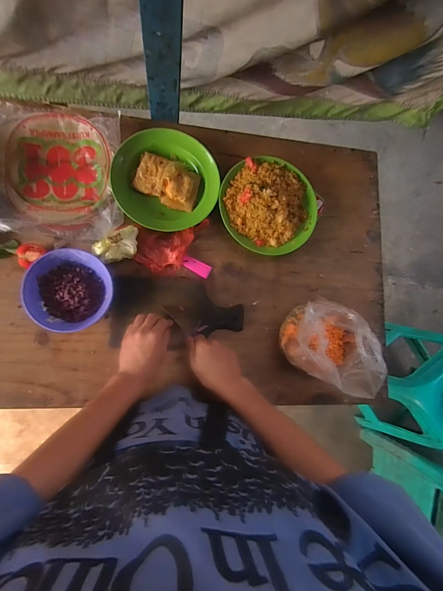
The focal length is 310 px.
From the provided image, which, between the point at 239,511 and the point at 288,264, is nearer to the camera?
the point at 239,511

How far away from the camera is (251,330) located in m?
0.659

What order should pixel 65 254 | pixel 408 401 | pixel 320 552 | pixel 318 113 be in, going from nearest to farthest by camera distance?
pixel 320 552, pixel 65 254, pixel 318 113, pixel 408 401

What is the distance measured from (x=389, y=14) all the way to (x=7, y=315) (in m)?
0.987

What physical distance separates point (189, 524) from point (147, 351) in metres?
0.327

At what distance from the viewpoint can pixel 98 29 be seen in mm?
716

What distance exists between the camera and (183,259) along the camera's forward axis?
639 mm

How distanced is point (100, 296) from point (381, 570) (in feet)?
1.796

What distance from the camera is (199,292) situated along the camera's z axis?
0.631m

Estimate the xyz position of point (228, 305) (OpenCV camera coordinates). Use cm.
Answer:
(1.4, 2.1, 64.8)

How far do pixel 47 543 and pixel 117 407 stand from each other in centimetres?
24.1

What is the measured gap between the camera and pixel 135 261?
0.617m

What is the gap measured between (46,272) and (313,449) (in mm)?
540

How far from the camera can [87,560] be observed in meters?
0.202

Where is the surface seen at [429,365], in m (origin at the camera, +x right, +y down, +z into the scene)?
(0.780, 0.261, 1.152)

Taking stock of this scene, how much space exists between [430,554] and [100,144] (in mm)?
765

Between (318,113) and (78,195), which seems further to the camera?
(318,113)

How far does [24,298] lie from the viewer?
544 millimetres

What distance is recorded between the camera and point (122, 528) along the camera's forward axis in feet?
0.745

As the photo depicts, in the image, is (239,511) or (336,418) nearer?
(239,511)

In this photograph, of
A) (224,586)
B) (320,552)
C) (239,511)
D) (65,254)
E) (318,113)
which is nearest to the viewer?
(224,586)

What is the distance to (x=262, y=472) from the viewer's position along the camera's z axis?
0.271 metres

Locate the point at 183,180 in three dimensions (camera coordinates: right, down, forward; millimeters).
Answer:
(-80, -242, 647)
